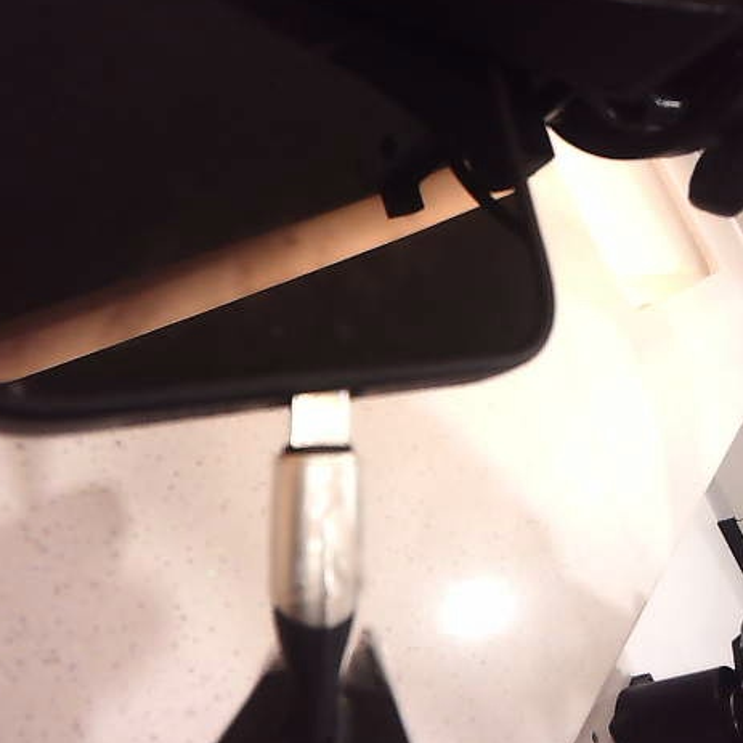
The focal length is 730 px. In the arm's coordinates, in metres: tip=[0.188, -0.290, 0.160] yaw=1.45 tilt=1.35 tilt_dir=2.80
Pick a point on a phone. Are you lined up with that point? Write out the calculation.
Phone: at (193, 172)
Going straight down, the gripper lands: below the picture
Error right in the picture ≈ -0.046 m
Error up in the picture ≈ 0.033 m
Picture right, in the arm's axes = (cos(yaw), sin(yaw)) = (cos(1.45), sin(1.45)) = (0.121, 0.993)
Picture up, in the arm's axes = (-sin(yaw), cos(yaw)) = (-0.993, 0.121)
Move = error right · picture right + error up · picture up = -0.046 · (0.121, 0.993) + 0.033 · (-0.993, 0.121) = (-0.038, -0.042) m
New position = tip + move = (0.188, -0.290) + (-0.038, -0.042) = (0.150, -0.332) m
Length of the move = √((-0.038)² + (-0.042)²) = 0.057 m
Lined up (within 0.02 m)? 0.057 ≥ 0.02, so no
